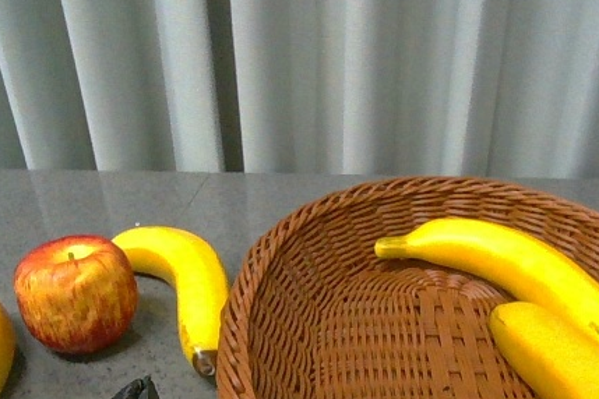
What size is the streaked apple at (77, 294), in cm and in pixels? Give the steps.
Physical span ≈ 7.6 cm
Edges: (63, 237), (91, 352)
Span in pixels = √((91 - 63)² + (352 - 237)²) = 118 px
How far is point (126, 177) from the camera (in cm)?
62.6
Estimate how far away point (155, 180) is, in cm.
61.8
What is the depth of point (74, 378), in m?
0.33
